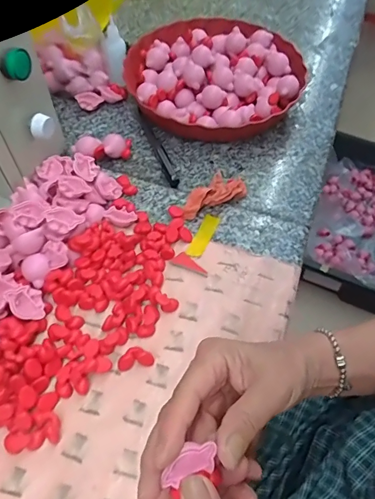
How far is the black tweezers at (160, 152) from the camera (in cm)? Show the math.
Edge pixels: (138, 107), (176, 188)
Real span across the line of sight ≈ 11.6 cm
Span in pixels = √((176 − 138)² + (188 − 107)²) = 89 px
Focal length ≈ 400 px
Depth = focal length × real span / span in pixels = 400 × 11.6 / 89 = 52.1 cm
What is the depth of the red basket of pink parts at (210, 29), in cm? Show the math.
Edge pixels: (123, 77), (307, 77)
Real span across the line of sight ≈ 25.8 cm
Span in pixels = 307 − 123 = 184 px
Depth = focal length × real span / span in pixels = 400 × 25.8 / 184 = 56.1 cm
